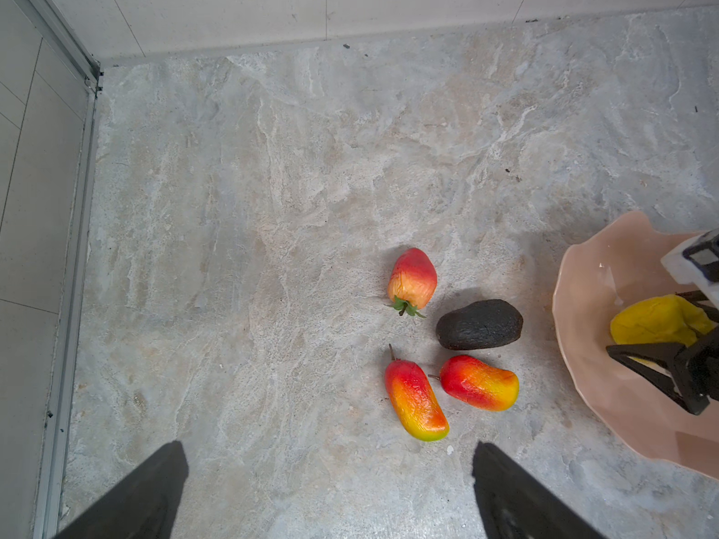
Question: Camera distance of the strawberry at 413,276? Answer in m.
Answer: 0.348 metres.

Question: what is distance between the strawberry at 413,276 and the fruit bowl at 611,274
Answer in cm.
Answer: 25.5 centimetres.

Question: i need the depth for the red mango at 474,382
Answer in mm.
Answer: 322 millimetres.

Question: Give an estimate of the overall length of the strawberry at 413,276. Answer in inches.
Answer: 2.9 inches.

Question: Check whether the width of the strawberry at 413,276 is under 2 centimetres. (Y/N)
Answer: N.

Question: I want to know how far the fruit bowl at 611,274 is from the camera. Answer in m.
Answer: 0.378 metres.

